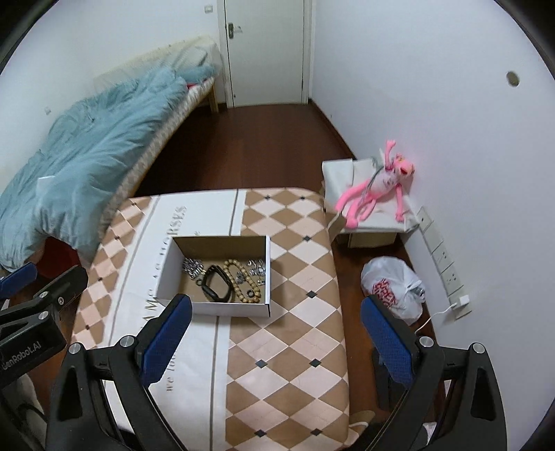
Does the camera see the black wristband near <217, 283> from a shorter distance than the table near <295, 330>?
No.
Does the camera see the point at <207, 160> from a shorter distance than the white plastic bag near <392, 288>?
No.
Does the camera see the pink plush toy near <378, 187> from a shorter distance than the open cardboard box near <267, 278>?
No.
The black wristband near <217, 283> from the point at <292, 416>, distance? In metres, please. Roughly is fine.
Close to 0.27 metres.
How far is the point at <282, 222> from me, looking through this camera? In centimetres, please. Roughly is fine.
The depth is 46 centimetres.
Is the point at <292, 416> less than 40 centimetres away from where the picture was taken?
Yes.
